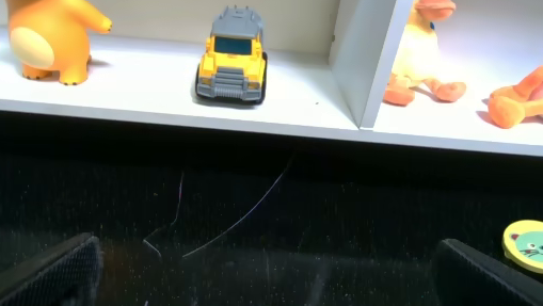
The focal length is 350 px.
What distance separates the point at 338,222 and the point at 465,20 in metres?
0.272

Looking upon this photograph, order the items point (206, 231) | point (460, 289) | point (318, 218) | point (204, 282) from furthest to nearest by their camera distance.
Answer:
point (318, 218) > point (206, 231) > point (204, 282) > point (460, 289)

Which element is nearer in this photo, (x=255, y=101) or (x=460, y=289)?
(x=460, y=289)

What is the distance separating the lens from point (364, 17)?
0.325m

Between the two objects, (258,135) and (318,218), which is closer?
(318,218)

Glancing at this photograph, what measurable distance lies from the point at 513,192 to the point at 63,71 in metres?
0.497

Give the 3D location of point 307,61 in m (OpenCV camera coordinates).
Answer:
(0.044, -0.115, 0.438)

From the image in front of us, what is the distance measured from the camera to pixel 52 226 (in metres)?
0.289

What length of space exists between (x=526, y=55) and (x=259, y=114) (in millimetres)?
346

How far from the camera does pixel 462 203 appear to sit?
38.8 cm

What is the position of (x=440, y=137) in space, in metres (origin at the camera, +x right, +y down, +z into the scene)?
(0.143, -0.014, 0.306)

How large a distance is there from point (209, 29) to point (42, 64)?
210mm

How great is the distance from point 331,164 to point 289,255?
153 millimetres

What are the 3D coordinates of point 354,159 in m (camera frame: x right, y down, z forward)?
(0.101, 0.008, 0.435)

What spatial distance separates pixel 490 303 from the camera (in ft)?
0.253

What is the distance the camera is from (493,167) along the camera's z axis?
1.499 feet

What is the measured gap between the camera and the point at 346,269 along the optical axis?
29.4 centimetres

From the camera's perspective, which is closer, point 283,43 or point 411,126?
point 411,126

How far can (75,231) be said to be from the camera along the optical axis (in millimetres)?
288

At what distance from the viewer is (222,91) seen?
29.7cm

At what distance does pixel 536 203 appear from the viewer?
403mm

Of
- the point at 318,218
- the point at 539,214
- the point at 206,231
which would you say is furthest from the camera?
the point at 539,214

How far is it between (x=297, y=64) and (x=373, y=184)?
168 mm
